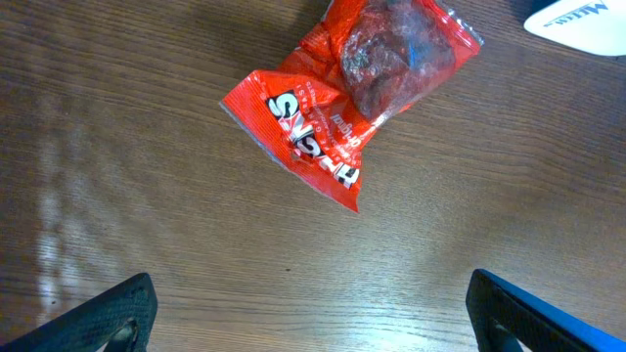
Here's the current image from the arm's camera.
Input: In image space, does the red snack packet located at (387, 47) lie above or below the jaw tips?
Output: Above.
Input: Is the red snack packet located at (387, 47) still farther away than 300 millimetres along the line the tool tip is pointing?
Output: No.
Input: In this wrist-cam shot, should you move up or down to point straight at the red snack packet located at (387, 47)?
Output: Up.
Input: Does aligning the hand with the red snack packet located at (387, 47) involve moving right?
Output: Yes.
